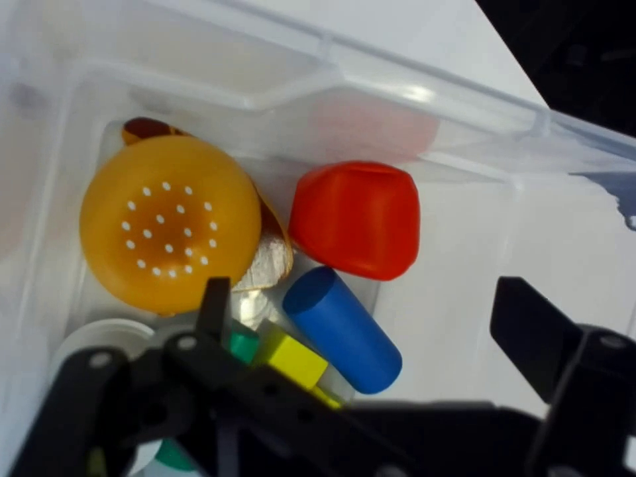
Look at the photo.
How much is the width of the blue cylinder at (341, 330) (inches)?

around 1.1 inches

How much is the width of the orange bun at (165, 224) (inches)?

around 2.7 inches

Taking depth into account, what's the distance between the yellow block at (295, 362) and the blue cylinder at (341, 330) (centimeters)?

around 2.6 centimeters

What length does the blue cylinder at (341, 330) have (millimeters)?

around 67 millimeters

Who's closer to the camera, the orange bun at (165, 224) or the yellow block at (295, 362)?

the orange bun

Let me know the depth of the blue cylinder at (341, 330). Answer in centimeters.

around 21.8 centimeters

